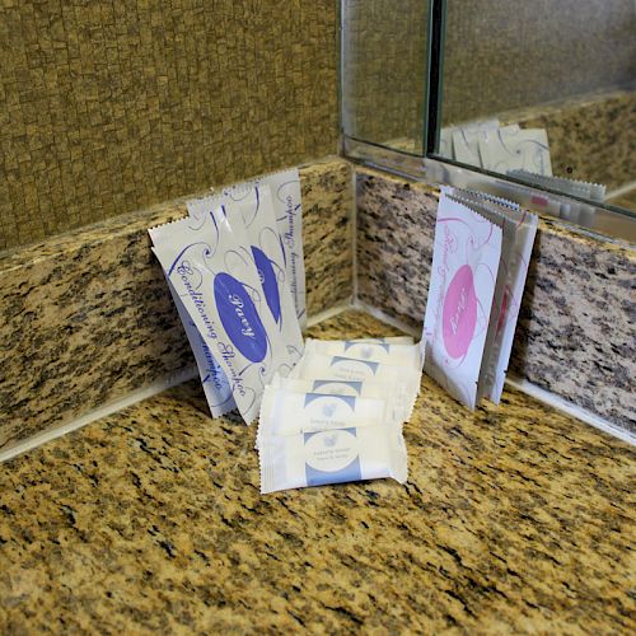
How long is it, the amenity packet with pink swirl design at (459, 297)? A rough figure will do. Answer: About 95mm
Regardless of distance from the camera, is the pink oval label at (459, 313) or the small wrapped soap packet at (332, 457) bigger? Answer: The small wrapped soap packet
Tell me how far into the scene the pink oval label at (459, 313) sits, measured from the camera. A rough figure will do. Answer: About 567mm
